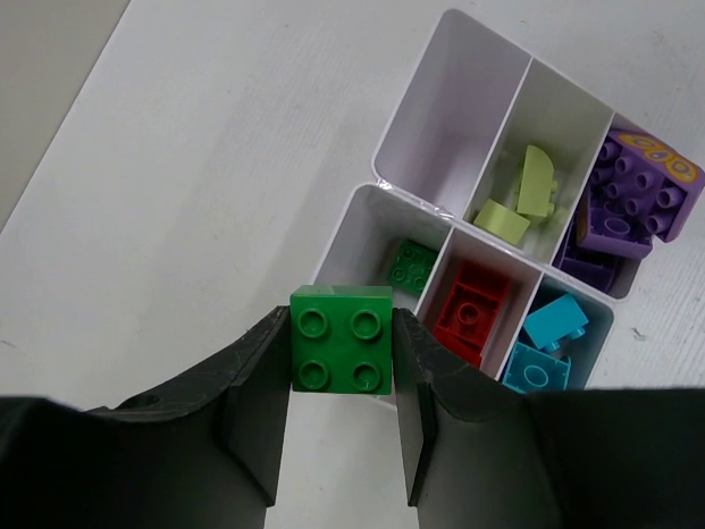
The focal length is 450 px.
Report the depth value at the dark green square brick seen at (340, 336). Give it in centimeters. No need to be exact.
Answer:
14
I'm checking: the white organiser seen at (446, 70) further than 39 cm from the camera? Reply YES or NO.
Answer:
NO
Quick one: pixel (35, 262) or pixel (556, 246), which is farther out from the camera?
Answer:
pixel (35, 262)
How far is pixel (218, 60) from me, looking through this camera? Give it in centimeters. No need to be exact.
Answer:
39
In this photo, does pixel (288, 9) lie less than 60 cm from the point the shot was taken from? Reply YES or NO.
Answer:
YES
